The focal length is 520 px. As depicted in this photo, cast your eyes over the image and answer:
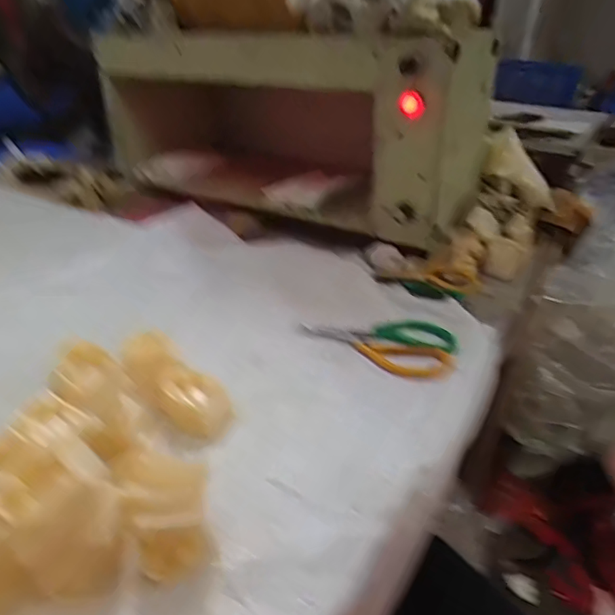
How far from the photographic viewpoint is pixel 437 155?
0.72 m

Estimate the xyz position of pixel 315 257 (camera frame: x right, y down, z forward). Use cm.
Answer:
(1.1, -7.3, 77.2)

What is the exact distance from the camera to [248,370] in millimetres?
590

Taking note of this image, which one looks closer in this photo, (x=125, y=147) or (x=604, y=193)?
(x=125, y=147)

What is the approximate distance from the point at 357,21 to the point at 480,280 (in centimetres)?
38.9

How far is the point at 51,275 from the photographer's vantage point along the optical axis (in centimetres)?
77.0

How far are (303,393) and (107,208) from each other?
69.6 centimetres

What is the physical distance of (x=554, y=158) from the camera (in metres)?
1.44

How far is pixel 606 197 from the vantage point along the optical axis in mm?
1270

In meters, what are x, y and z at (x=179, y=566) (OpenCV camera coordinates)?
(-0.091, 0.184, 0.373)

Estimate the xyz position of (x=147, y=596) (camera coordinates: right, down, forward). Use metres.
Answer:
(-0.112, 0.203, 0.368)

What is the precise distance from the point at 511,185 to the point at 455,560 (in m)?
0.62

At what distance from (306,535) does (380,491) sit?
0.257 feet

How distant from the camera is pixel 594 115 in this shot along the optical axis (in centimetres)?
169.4

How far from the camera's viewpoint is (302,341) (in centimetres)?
64.2

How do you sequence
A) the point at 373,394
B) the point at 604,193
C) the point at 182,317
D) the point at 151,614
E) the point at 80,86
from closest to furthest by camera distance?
the point at 151,614, the point at 373,394, the point at 182,317, the point at 604,193, the point at 80,86

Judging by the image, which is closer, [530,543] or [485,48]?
[485,48]

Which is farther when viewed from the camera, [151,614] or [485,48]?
[485,48]

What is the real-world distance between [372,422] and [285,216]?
0.48 meters

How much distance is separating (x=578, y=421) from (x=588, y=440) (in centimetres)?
4.6

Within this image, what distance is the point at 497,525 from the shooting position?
47.49 inches

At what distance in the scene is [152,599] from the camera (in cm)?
36.6

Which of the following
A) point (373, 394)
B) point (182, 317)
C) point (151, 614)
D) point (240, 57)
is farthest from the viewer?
point (240, 57)
